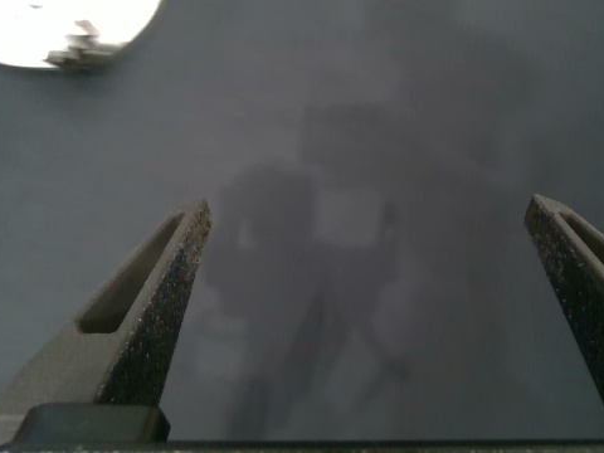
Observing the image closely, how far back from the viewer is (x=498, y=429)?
31.1cm

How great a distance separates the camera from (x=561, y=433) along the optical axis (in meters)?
0.314

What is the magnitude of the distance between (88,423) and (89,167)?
0.788ft

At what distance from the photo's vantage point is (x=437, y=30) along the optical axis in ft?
0.883

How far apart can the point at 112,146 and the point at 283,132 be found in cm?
11.0

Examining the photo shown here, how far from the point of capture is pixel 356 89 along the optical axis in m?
0.272

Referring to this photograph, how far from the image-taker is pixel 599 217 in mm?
291

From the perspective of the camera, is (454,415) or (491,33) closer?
(491,33)

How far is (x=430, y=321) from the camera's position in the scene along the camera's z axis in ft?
0.972

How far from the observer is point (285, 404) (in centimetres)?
30.0

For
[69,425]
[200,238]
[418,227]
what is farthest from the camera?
[418,227]

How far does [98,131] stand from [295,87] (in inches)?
5.08

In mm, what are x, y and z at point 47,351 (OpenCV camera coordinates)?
(-46, 23, 78)

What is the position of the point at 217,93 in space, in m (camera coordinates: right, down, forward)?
(-0.055, -0.086, 0.269)

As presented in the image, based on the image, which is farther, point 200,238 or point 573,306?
point 200,238

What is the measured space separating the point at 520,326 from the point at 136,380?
299 millimetres

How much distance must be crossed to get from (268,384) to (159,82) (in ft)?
0.719

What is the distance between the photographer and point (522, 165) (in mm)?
283

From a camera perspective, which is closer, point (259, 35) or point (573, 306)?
point (573, 306)

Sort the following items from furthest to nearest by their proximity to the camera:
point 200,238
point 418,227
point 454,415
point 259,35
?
point 454,415 > point 418,227 > point 259,35 > point 200,238

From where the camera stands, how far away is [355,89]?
0.272 m

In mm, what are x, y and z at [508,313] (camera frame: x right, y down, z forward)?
(157, 66, 298)

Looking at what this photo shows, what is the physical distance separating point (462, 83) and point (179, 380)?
28.7cm
